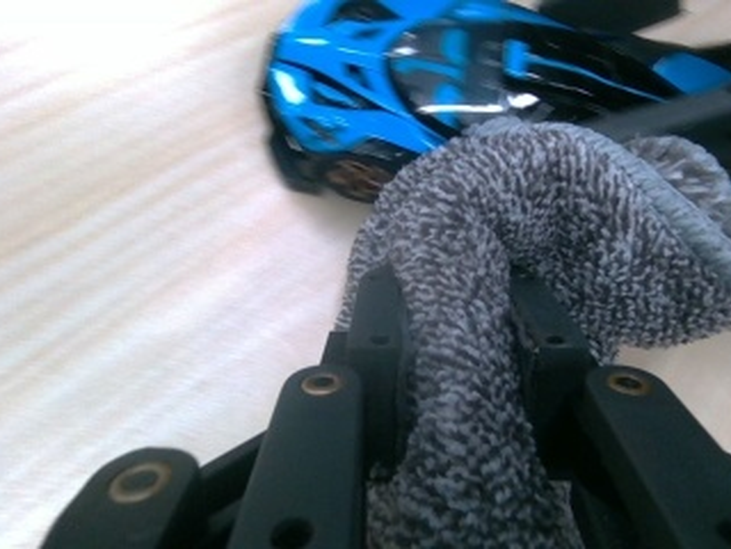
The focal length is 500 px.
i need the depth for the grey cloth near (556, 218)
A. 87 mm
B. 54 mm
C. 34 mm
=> A
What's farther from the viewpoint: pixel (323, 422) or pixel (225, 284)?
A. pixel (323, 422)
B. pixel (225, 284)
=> B
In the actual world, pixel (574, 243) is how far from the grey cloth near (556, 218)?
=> 6 mm
